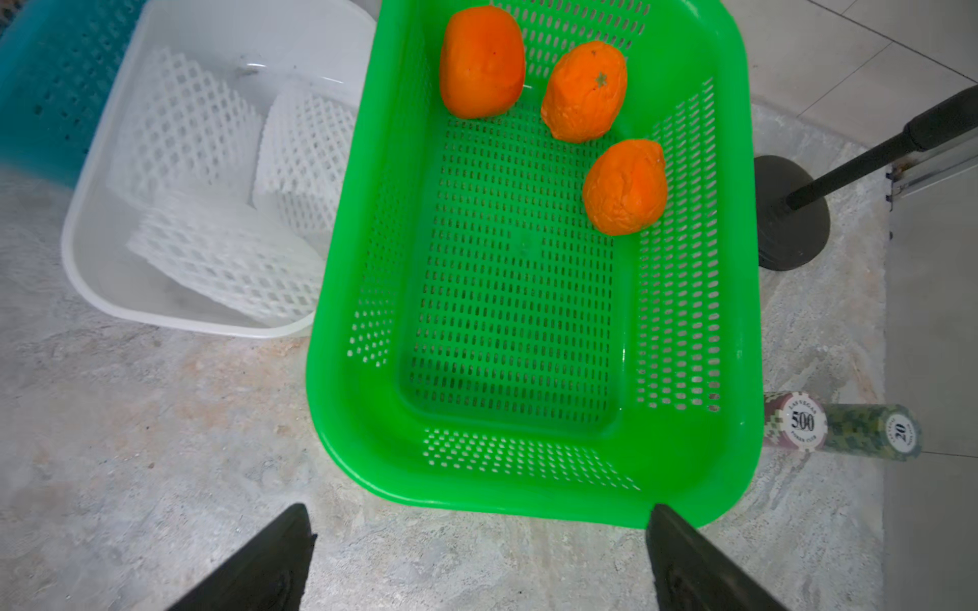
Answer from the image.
Closer to the gripper's fingertips: the green basket @ (x=535, y=370) or the bare round bright-orange fruit @ (x=626, y=192)?
The green basket
If the gripper's fingertips can travel only 8 in, is the orange @ (x=484, y=60) within reach?
No
